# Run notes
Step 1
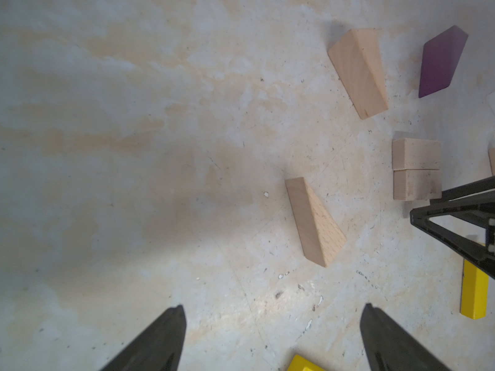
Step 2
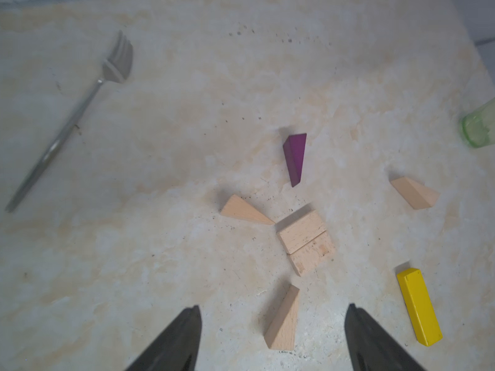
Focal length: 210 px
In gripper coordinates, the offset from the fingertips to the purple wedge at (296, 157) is 0.039 meters to the right, 0.009 meters up and 0.186 meters forward.
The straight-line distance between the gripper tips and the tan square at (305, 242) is 0.168 meters.
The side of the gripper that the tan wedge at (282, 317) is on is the right.
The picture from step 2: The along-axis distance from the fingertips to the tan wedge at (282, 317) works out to 0.083 meters.
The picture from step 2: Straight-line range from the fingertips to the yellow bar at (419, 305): 0.290 meters.
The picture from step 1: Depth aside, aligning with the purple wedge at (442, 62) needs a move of 0.177 meters to the right and 0.104 meters up.
